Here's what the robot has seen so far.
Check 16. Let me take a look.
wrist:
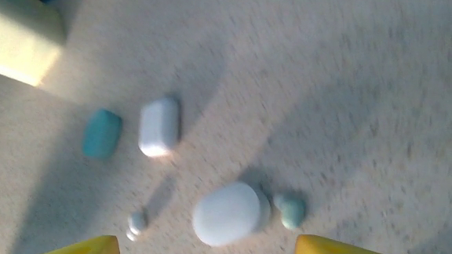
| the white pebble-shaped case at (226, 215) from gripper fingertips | 131 mm |
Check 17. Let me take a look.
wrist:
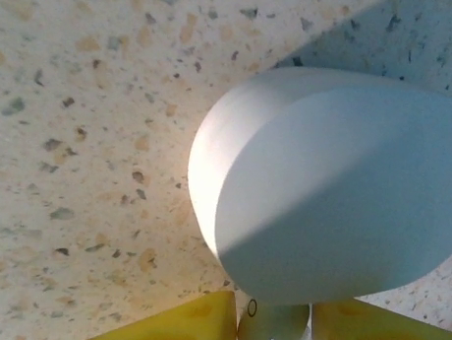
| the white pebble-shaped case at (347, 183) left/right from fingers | Right by 11 mm |
